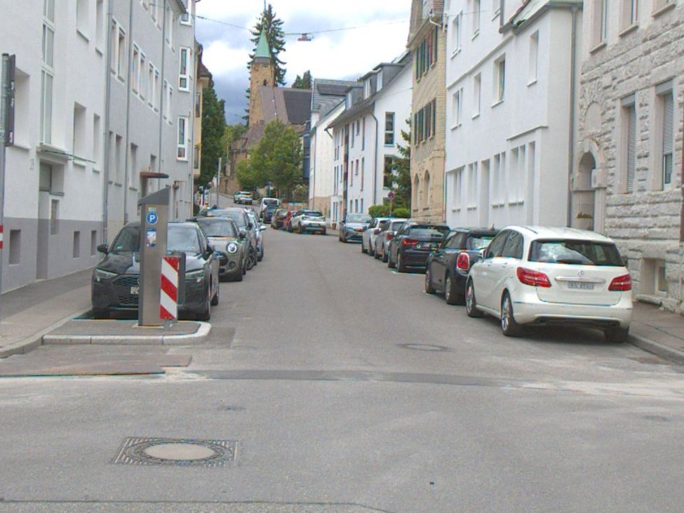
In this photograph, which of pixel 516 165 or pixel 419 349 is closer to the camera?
pixel 419 349

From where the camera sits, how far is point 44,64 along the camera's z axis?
20950 mm

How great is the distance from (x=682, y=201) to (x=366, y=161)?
2410 inches

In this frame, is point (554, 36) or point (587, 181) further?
point (554, 36)

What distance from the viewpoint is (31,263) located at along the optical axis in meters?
20.6

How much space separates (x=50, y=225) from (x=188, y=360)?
36.0 feet

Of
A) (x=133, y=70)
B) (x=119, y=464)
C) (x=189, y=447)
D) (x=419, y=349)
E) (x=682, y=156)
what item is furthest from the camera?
(x=133, y=70)

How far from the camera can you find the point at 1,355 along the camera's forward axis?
12.3 meters

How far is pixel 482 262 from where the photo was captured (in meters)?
19.0

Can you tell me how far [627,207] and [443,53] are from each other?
30.0m

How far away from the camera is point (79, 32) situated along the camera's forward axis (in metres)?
24.3

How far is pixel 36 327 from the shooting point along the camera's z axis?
14.4 metres

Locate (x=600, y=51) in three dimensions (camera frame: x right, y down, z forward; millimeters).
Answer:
(5645, -4283, 25150)

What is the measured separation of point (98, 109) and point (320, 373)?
17.7 meters

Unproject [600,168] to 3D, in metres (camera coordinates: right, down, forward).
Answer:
(5.46, -1.78, 24.35)

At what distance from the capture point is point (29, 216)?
20186mm

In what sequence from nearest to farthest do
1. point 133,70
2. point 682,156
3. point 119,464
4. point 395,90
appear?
point 119,464
point 682,156
point 133,70
point 395,90

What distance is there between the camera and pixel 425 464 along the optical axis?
7229 mm

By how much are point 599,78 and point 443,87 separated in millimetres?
27066

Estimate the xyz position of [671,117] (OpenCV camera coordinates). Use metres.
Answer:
(6.02, -2.43, 21.12)

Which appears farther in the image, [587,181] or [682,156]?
[587,181]

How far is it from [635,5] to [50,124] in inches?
483

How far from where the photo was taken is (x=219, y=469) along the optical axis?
22.4 feet
